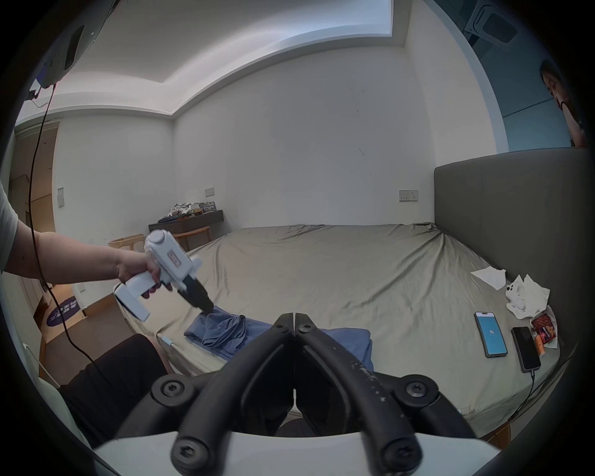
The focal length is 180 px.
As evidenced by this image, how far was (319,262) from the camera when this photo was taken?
837 mm

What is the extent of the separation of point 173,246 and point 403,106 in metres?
1.84

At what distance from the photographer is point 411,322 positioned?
37.4cm

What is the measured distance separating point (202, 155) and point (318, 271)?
2104 mm

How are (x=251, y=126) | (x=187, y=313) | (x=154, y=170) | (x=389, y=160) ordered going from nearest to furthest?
(x=187, y=313) → (x=389, y=160) → (x=251, y=126) → (x=154, y=170)

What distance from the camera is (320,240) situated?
3.886ft

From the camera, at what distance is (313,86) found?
4.150 ft

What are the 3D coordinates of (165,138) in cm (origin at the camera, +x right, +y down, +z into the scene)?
(-199.7, -150.3, 188.1)

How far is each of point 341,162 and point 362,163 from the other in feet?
0.61

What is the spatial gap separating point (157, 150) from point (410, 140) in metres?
3.09

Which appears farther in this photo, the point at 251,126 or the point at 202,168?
the point at 202,168

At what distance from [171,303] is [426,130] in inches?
82.34

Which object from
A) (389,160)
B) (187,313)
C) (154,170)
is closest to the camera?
(187,313)

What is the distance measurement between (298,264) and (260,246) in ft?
1.49

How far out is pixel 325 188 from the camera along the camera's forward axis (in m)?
1.54

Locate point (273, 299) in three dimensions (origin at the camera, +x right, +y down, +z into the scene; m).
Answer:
(-0.082, 0.211, 0.580)

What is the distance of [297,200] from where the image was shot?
1663 millimetres

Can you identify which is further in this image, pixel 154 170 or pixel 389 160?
pixel 154 170

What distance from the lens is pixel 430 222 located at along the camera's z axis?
128.5cm

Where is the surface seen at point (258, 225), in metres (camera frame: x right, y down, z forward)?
(-0.430, -0.139, 1.896)

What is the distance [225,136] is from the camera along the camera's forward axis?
1.70 metres

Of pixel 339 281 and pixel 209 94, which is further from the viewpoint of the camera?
pixel 209 94

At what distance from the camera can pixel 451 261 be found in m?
0.61
